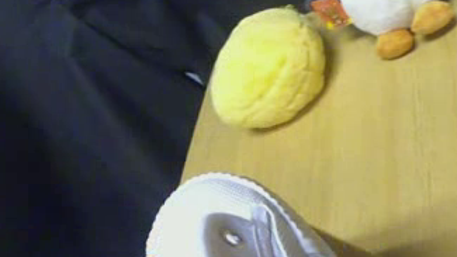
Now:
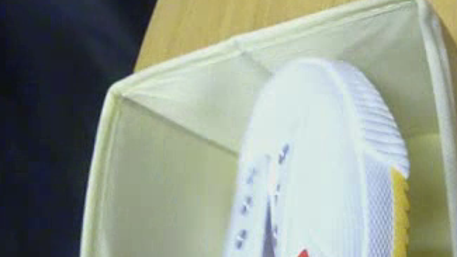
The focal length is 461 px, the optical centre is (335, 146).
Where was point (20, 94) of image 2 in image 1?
[78, 241]
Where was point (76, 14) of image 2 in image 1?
[122, 170]
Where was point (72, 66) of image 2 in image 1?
[124, 216]
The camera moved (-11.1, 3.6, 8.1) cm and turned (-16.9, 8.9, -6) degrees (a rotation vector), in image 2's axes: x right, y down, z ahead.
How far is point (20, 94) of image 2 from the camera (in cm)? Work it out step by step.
Match in image 1: (78, 241)
Lens distortion: too large to triangulate
Estimated depth: about 79.1 cm
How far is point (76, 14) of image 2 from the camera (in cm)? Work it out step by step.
Match in image 1: (122, 170)
Lens distortion: too large to triangulate
Estimated depth: about 84.2 cm
